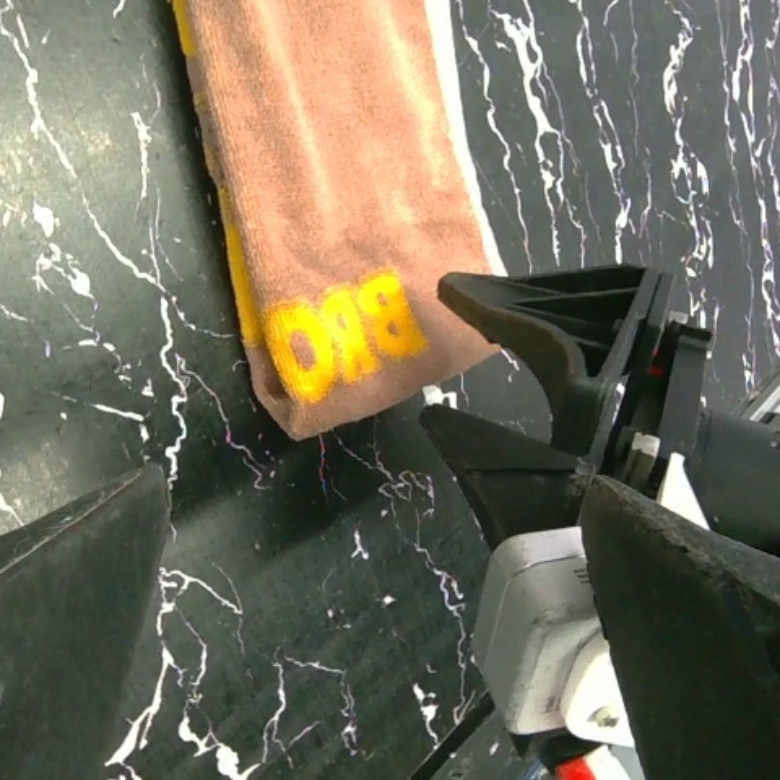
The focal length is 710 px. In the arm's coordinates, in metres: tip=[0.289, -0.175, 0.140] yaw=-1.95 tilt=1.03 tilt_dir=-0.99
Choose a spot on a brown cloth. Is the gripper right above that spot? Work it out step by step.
Brown cloth: at (346, 202)
Going straight down, the gripper lands at: (123, 426)
Error right in the picture ≈ 0.084 m
Error up in the picture ≈ 0.083 m
Picture right, in the arm's axes = (cos(yaw), sin(yaw)) = (cos(-1.95), sin(-1.95)) = (-0.370, -0.929)
Picture up, in the arm's axes = (-sin(yaw), cos(yaw)) = (0.929, -0.370)
Move = error right × picture right + error up × picture up = 0.084 × (-0.370, -0.929) + 0.083 × (0.929, -0.370) = (0.046, -0.109) m
New position = tip + move = (0.289, -0.175) + (0.046, -0.109) = (0.335, -0.284) m
Distance to move = √(0.046² + (-0.109)²) = 0.118 m
Lined up (within 0.02 m)? 0.118 ≥ 0.02, so no
